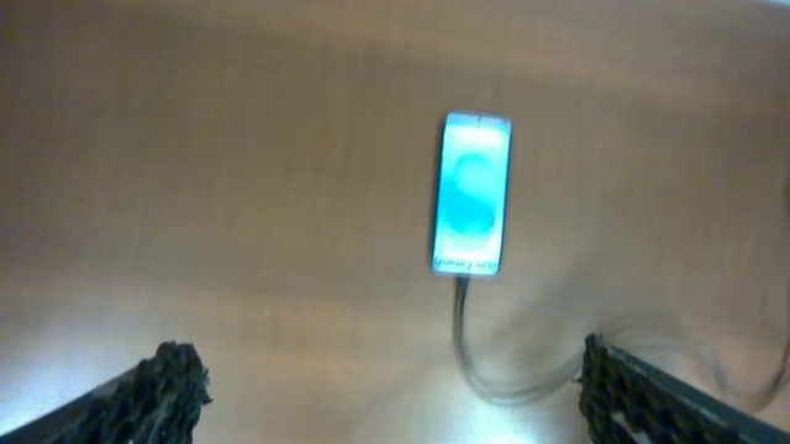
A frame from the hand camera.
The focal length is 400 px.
Question: I need the length of the slippery-looking phone. Measure in inches.
Answer: I'd put the slippery-looking phone at 6.8 in.

Question: Estimate the camera's range to the slippery-looking phone. Measure in inches.
Answer: Roughly 16.8 in from the viewpoint.

Question: How wide is the slippery-looking phone, so I know how far to open the claw? Measure in inches.
Answer: I'd put it at 2.9 in.

